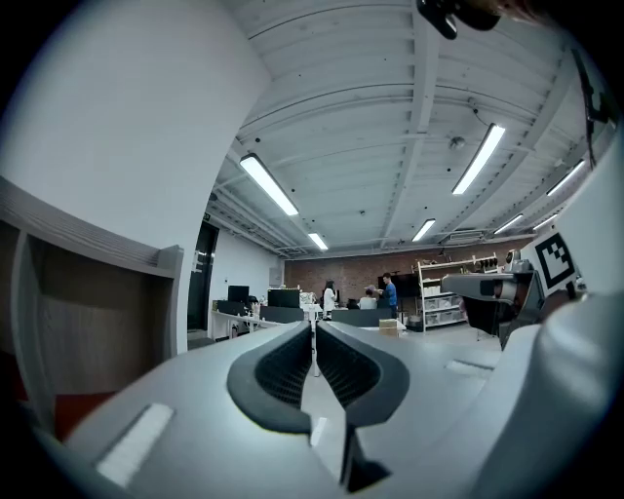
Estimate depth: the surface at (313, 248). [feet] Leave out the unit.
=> 17
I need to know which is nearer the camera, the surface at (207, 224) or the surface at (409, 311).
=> surface at (207, 224)
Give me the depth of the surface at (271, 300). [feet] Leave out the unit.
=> 8
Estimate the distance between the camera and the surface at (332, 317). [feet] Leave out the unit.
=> 6
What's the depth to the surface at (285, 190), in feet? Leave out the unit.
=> 8
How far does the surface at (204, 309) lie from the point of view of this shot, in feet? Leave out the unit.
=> 9
